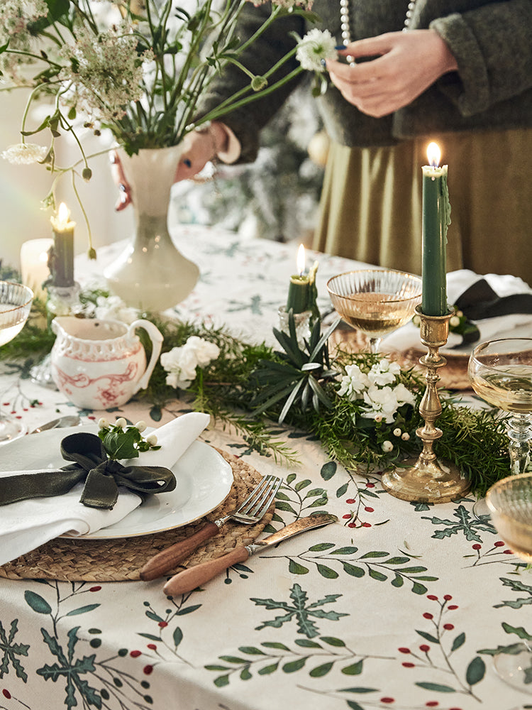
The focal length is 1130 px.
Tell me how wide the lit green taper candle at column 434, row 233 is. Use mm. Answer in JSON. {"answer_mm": 20}
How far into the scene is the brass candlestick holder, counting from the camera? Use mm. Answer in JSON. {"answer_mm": 1079}
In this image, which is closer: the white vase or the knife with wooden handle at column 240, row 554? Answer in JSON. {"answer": "knife with wooden handle"}
